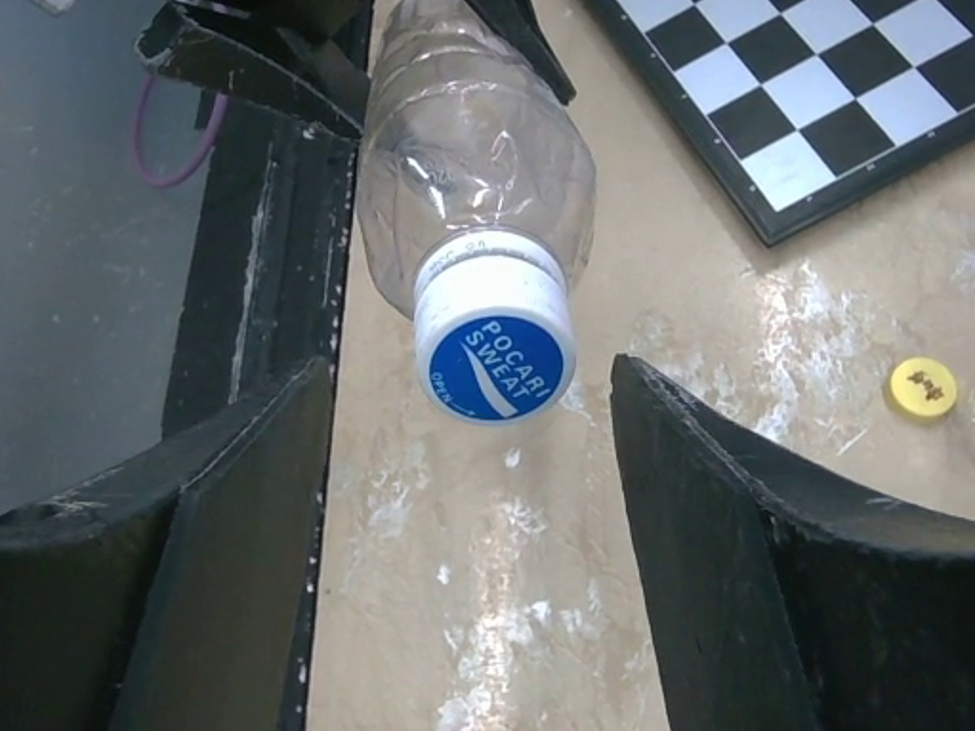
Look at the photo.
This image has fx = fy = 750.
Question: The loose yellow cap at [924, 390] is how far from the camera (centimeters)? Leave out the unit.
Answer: 35.5

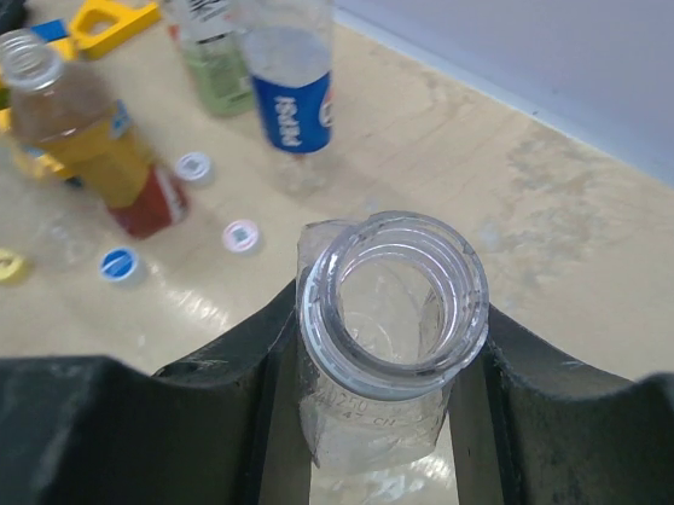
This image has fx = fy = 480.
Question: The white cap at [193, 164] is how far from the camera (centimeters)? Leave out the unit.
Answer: 42.6

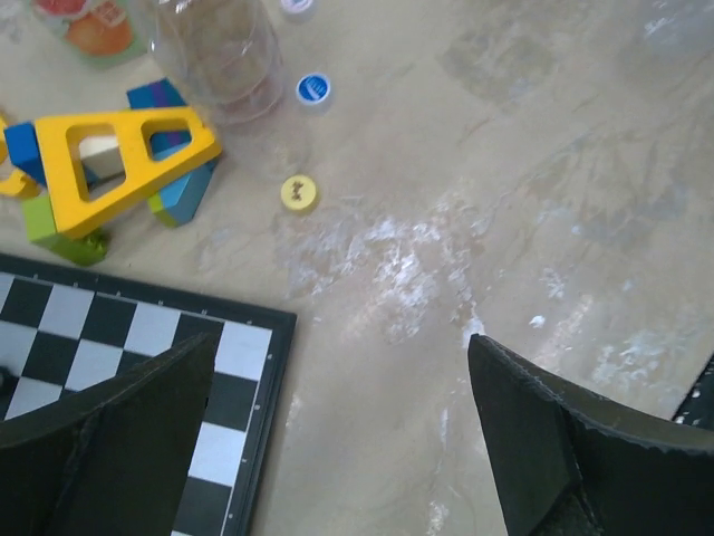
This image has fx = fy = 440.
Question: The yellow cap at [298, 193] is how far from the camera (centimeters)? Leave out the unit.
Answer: 34.3

